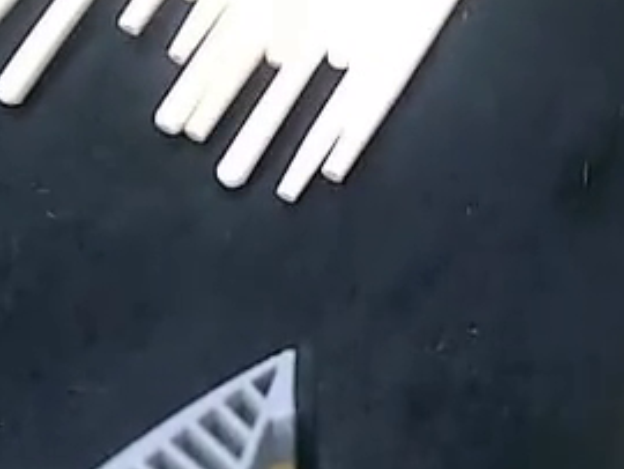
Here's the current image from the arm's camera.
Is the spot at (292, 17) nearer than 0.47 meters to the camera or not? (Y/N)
Y
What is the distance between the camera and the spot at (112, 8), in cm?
I'd estimate 20 centimeters.
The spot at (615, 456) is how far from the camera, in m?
The depth is 0.18 meters.
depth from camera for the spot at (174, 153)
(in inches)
Looks like 8 inches.
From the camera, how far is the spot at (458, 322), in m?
I'd estimate 0.19 meters.
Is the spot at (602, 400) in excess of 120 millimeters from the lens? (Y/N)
Y
